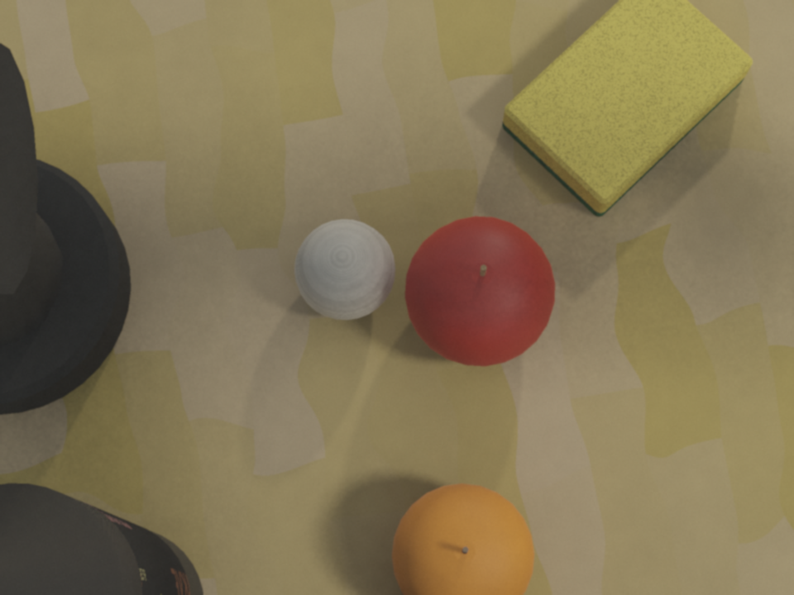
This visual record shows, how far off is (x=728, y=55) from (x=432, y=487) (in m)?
0.256

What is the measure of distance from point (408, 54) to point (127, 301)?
18.9 centimetres

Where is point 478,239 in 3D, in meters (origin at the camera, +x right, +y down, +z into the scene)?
(0.036, -0.026, 0.628)

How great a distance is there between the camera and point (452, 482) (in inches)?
26.11

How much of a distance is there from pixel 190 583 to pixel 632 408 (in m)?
0.222

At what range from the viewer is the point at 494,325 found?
0.622 metres

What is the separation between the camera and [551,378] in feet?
2.213

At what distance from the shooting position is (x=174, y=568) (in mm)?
591

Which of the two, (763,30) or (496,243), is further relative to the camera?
(763,30)

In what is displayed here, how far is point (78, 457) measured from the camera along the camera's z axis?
669mm

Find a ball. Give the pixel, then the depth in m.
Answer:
(345,269), 0.640 m

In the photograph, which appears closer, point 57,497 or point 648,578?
point 57,497

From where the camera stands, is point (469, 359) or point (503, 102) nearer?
point (469, 359)

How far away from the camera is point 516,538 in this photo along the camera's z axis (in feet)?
1.992

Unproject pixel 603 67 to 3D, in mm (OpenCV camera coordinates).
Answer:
(101, -113, 686)

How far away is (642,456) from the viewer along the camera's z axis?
2.180 feet

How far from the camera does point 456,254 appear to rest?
62.5 centimetres

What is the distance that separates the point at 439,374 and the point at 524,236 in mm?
84
